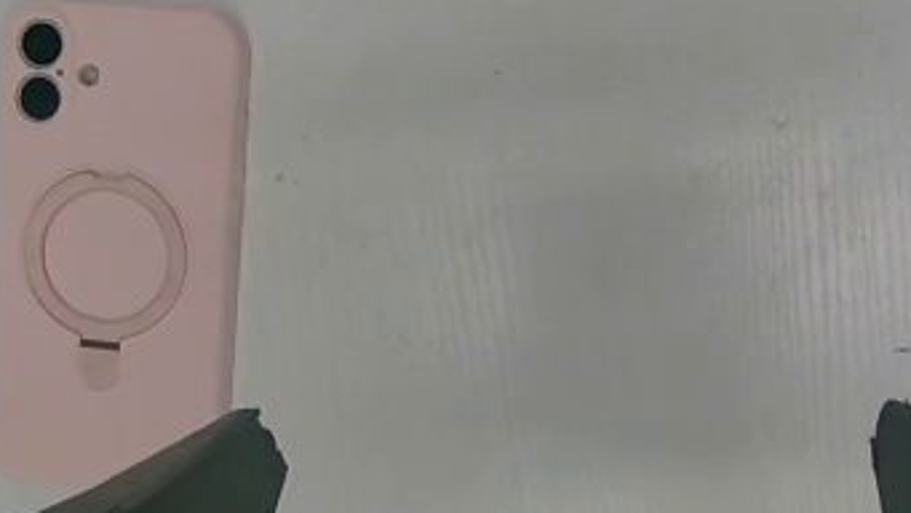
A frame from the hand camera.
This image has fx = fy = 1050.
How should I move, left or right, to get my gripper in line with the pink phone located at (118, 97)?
left
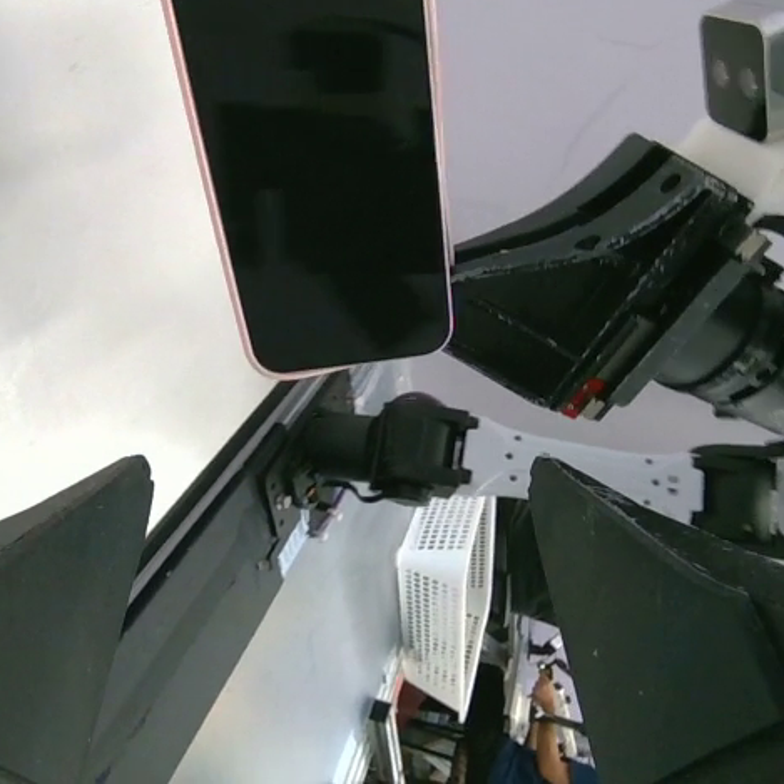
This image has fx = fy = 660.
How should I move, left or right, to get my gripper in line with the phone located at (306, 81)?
left
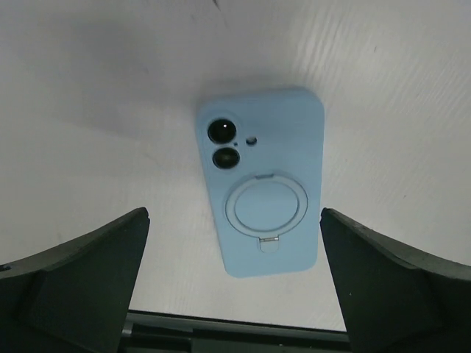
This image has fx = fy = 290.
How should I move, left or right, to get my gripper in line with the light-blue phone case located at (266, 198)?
right
